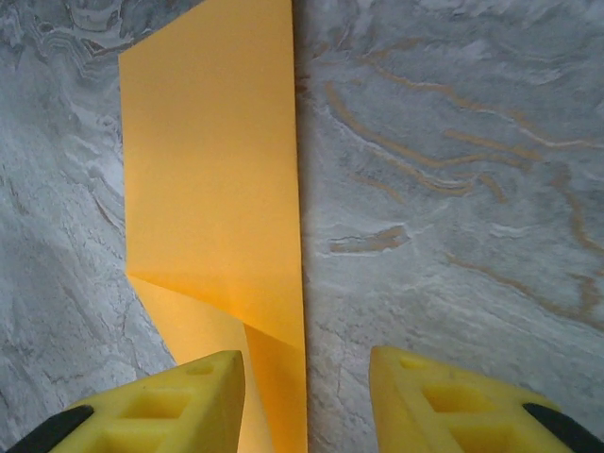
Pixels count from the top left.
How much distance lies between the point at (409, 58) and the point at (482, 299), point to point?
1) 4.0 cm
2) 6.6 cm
2)
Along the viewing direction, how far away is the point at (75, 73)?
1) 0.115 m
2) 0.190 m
2)
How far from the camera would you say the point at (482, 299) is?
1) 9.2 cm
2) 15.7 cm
1)
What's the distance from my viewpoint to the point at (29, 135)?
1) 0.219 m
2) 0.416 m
1)
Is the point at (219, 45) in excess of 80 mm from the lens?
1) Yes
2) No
1)
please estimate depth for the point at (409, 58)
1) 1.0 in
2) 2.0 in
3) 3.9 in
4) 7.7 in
3)
